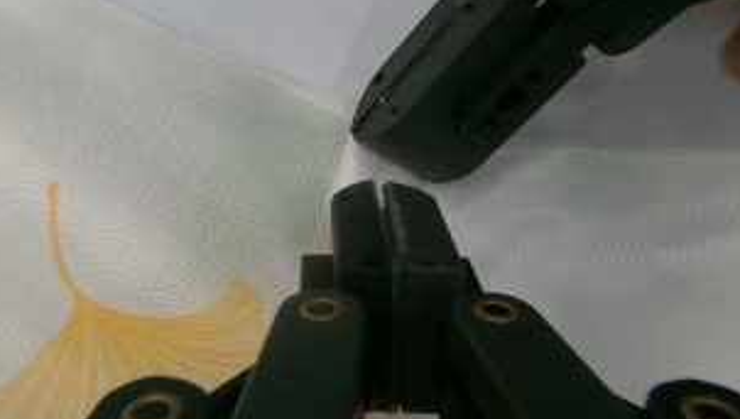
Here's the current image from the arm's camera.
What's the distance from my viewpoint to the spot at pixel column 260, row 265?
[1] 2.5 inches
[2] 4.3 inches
[2] 4.3 inches
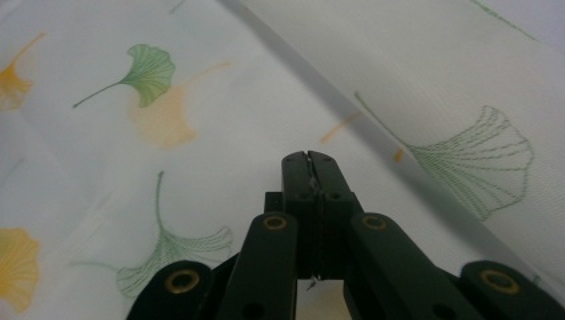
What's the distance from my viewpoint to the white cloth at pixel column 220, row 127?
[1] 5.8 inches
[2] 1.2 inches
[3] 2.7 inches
[1] 5.8 inches
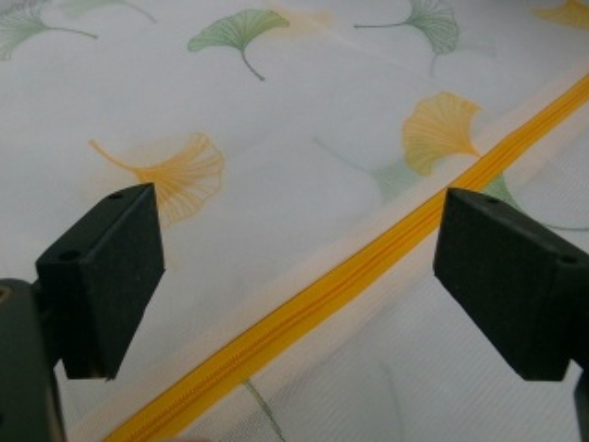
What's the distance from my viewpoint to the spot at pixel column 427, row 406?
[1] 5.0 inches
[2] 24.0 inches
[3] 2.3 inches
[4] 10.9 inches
[1] 5.0 inches
